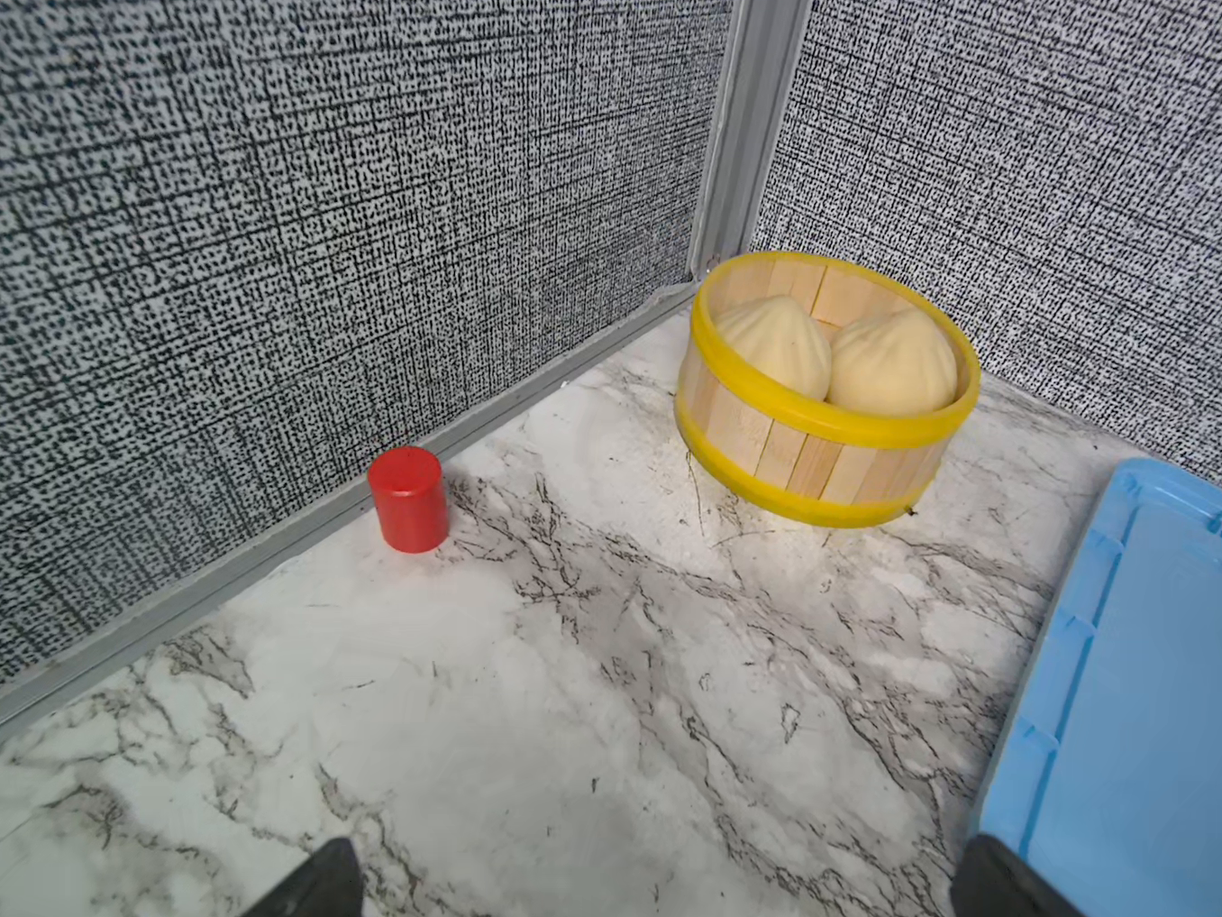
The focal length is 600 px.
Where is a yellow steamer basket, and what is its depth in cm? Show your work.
Pixel: (831, 465)
Edge pixels: (690, 338), (948, 442)
Size in the image = sqrt((948 - 690)^2 + (442 - 338)^2) = 278 px
True size ≈ 13.8 cm
Depth = focal length * true size / size in the image = 600 * 13.8 / 278 = 29.8 cm
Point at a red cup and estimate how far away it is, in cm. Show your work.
Pixel: (405, 477)
Edge pixels: (376, 505), (444, 494)
Size in the image = sqrt((444 - 376)^2 + (505 - 494)^2) = 69 px
True size ≈ 2.8 cm
Depth = focal length * true size / size in the image = 600 * 2.8 / 69 = 24.3 cm
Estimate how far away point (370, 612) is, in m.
0.254
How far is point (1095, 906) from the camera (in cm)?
21.7
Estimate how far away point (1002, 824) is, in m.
0.226
